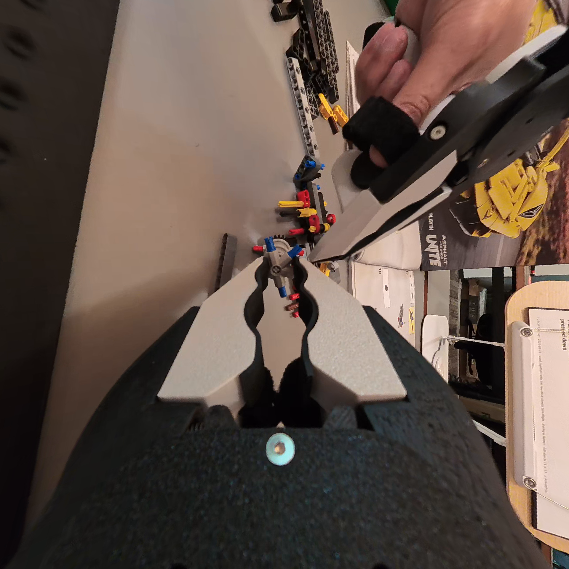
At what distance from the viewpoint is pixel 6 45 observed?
0.09m

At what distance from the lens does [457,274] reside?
10.476 feet

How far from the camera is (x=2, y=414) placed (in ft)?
0.29

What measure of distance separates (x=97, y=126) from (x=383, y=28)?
16.8 centimetres

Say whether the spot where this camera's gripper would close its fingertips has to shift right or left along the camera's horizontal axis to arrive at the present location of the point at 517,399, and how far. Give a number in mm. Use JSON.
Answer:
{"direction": "right", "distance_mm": 320}

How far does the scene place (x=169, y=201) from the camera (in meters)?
0.15

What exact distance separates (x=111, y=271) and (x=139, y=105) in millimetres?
96

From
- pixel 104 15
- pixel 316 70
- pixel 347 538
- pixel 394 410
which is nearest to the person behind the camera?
pixel 347 538

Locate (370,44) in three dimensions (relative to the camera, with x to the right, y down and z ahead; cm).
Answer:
(5.2, -14.6, 14.5)

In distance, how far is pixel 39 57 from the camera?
9.5 centimetres

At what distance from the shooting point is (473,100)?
10.1cm

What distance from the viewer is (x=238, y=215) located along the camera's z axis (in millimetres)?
179

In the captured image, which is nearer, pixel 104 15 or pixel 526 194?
pixel 104 15

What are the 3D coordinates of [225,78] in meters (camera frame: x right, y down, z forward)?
(-0.043, -0.150, 0.174)

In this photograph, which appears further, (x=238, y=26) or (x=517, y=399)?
(x=517, y=399)

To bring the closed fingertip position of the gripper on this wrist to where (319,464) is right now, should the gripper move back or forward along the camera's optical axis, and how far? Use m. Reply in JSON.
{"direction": "back", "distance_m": 0.105}

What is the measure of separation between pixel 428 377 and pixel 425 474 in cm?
2.8

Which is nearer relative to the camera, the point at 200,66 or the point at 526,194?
the point at 200,66

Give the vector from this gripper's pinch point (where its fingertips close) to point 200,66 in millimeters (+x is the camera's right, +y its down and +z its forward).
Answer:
(-56, -132, 9)

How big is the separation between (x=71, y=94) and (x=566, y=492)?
1.957 feet

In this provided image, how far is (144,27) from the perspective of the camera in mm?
138

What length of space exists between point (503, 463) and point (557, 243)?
196.7 cm

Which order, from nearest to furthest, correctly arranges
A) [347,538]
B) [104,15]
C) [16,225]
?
[347,538]
[16,225]
[104,15]

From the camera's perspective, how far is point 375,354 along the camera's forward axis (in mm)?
75

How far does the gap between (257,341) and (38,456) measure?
11.9 centimetres

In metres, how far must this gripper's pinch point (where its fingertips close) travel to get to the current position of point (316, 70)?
0.21

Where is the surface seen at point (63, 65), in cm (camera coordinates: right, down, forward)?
(-9.3, -9.2, 10.1)
